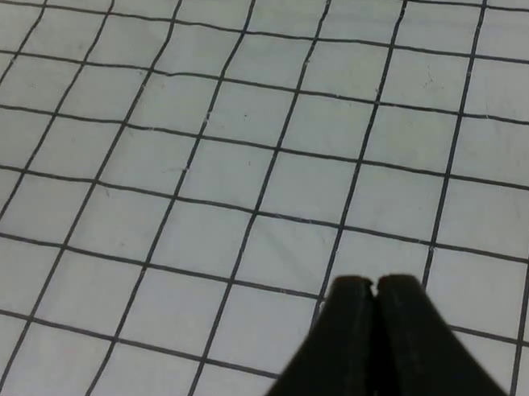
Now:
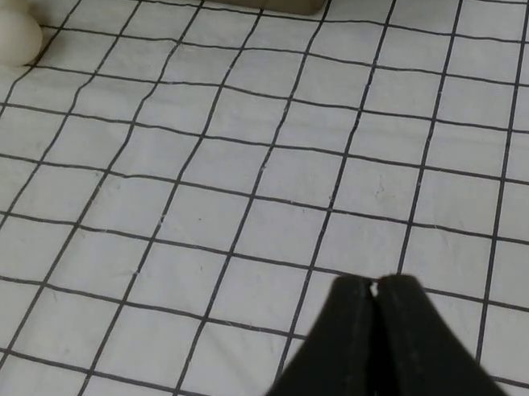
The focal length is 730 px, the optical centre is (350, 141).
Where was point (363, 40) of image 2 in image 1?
out of view
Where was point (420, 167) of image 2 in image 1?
[470, 56]
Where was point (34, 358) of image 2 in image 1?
[90, 252]
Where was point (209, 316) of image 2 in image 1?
[259, 210]
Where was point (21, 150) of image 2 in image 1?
[64, 51]
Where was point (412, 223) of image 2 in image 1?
[463, 114]
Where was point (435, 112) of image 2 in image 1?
out of view
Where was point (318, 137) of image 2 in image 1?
[362, 28]
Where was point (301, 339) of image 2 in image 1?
[351, 230]
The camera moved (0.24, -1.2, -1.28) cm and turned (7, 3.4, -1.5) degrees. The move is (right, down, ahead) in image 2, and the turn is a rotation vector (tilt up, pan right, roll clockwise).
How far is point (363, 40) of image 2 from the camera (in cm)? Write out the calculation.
Same point in image 1: out of view, so can't triangulate
Estimated depth: about 51.7 cm
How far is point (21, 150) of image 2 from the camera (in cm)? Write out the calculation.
Same point in image 1: (64, 51)
Lens distortion: small
Corrected for the turn = (64, 51) rotated by (-7, -3.4, 1.5) degrees = (17, 131)
Disparity in y = 131 - 150 = -19 px
Pixels from centre = 131 - 141 = -10 px
Depth = (focal length * move down - pixels from centre * move ahead) / disparity = (730 * (-1.2) - (-10) * (-1.28)) / (-19) = (-876 - 12.8) / (-19) = -888.8 / (-19) = 46.8 cm
